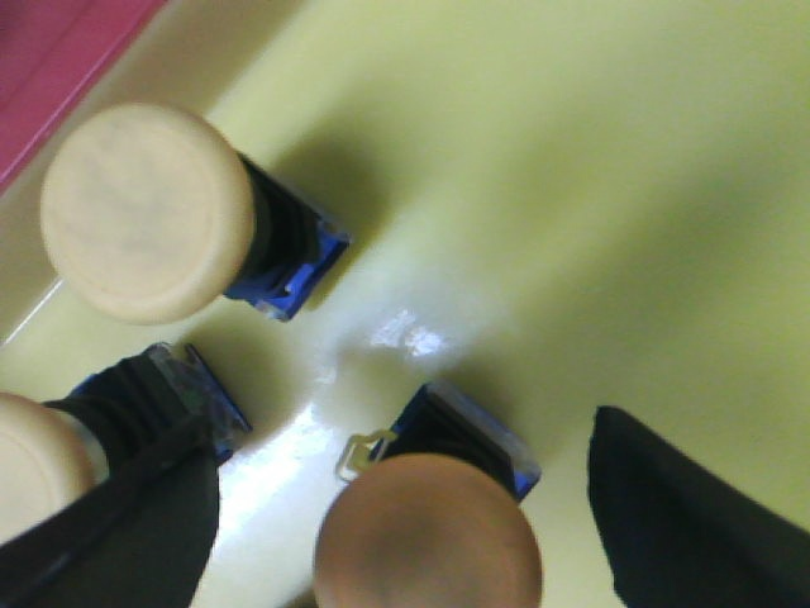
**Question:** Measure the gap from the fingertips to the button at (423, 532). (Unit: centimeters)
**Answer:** 2.1 cm

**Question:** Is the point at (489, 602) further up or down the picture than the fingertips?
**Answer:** down

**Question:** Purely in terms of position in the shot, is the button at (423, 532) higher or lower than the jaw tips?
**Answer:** lower

